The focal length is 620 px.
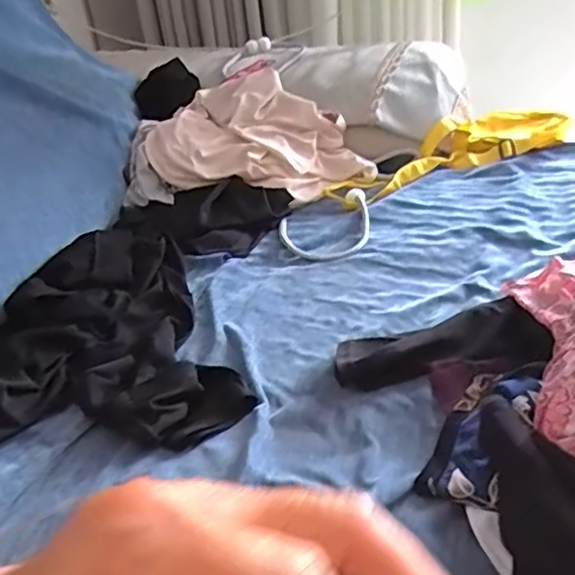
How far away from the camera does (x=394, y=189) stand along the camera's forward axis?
0.900 metres

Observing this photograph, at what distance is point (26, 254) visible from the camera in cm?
75.5

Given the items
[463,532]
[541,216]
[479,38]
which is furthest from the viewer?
[479,38]

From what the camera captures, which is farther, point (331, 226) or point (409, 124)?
point (409, 124)

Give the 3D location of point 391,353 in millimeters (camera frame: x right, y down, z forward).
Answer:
(97, 61, 577)

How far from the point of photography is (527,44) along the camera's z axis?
151.0cm

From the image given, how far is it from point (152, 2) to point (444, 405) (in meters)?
1.506

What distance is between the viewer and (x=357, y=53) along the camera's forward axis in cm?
108.1

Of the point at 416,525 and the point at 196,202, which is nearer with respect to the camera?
the point at 416,525

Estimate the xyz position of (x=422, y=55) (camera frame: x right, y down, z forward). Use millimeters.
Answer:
(229, -392, 1046)

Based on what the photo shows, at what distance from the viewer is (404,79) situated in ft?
3.255

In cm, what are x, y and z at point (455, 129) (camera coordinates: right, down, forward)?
(25.9, -24.4, 95.5)

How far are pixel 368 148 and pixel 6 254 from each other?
0.568 m

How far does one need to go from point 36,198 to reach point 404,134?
55.0cm

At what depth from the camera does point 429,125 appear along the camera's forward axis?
37.98 inches

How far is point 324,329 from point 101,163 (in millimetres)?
449

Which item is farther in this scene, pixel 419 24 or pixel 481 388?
pixel 419 24

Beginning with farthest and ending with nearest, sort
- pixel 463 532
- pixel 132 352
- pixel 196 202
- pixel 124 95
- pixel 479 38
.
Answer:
1. pixel 479 38
2. pixel 124 95
3. pixel 196 202
4. pixel 132 352
5. pixel 463 532

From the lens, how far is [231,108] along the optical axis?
97.2 cm

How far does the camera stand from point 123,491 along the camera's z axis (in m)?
0.154

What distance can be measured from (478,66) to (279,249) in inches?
36.96

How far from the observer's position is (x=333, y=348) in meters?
0.644

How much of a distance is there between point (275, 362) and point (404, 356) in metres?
0.137
